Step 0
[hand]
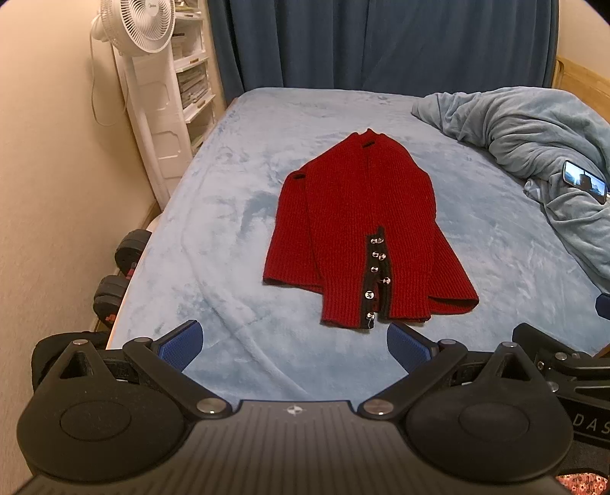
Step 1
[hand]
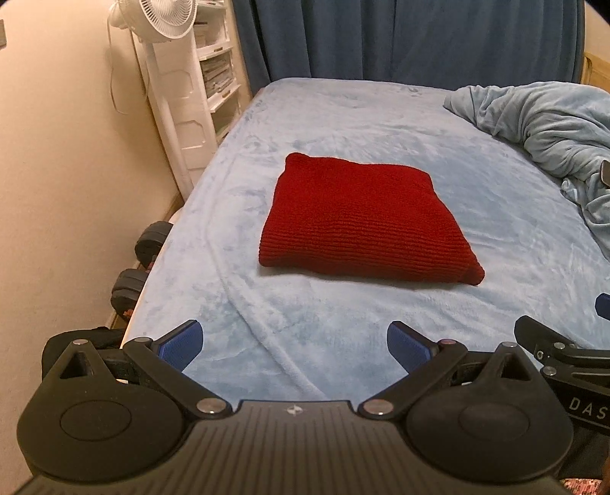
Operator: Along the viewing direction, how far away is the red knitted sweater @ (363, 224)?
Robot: 0.37 meters
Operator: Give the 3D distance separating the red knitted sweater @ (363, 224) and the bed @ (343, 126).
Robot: 0.58 meters
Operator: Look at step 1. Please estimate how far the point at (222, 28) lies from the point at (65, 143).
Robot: 1.01 meters
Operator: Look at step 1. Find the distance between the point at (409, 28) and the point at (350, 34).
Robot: 0.32 meters
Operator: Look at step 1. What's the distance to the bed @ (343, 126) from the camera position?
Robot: 0.82 meters
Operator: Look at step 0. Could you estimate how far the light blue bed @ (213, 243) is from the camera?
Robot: 0.52 meters
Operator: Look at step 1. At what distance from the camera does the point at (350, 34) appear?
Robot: 1.08 meters
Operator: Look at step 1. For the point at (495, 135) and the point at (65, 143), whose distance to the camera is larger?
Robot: The point at (495, 135)
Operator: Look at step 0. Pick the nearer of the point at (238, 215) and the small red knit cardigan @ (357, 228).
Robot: The small red knit cardigan @ (357, 228)
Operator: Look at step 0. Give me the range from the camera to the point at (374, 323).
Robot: 0.38 meters
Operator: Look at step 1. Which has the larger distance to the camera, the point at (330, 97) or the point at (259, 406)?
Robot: The point at (330, 97)
